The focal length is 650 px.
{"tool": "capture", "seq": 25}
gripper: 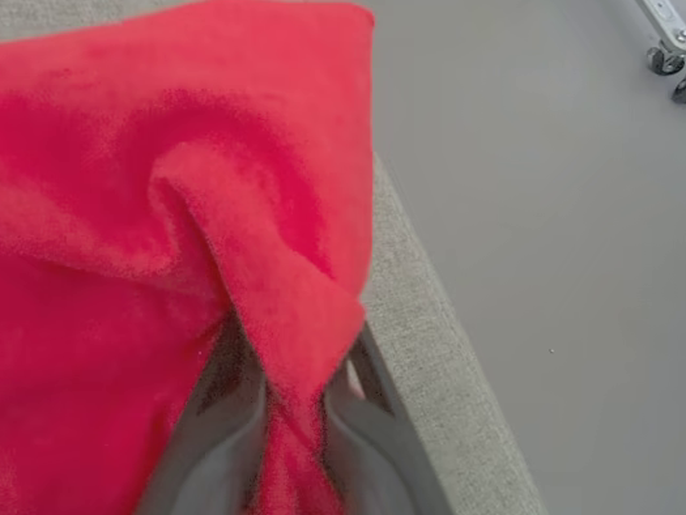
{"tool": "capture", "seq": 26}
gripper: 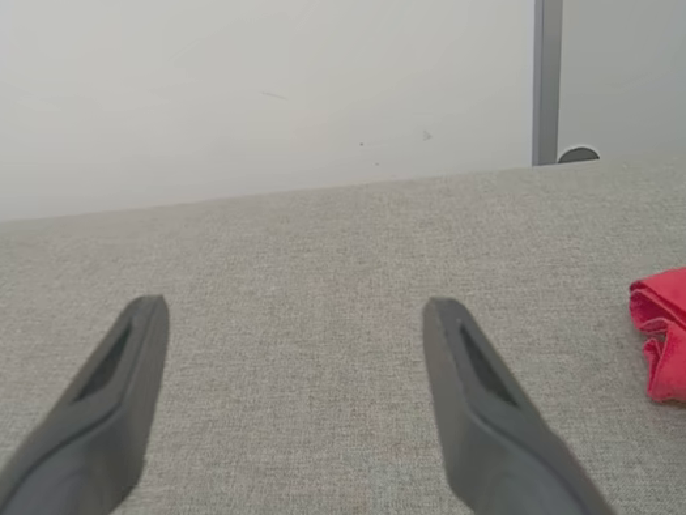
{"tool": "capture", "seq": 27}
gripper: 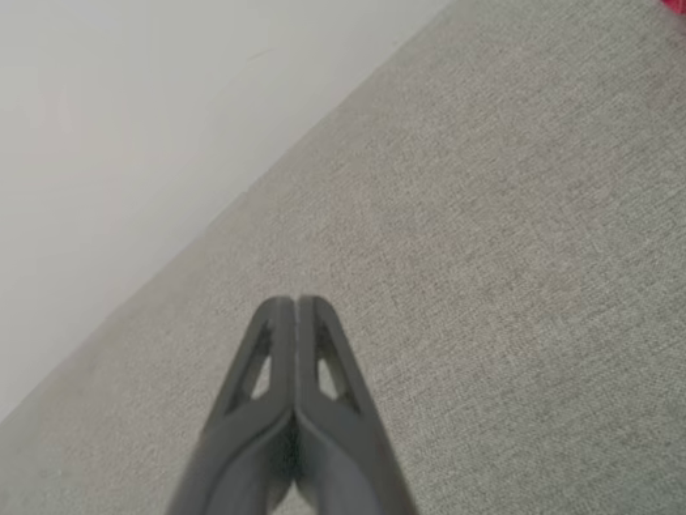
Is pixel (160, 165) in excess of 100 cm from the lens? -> nope
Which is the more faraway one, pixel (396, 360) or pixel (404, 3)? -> pixel (404, 3)
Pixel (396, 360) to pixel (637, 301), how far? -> 8.4 cm
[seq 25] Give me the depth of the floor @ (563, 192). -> 62.9 cm
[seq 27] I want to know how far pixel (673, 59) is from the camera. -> 22.4 cm
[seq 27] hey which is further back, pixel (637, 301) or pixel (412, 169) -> pixel (412, 169)
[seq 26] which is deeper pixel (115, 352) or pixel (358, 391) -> pixel (358, 391)
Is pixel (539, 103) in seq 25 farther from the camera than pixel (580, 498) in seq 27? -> yep
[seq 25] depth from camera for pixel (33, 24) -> 19.3 cm
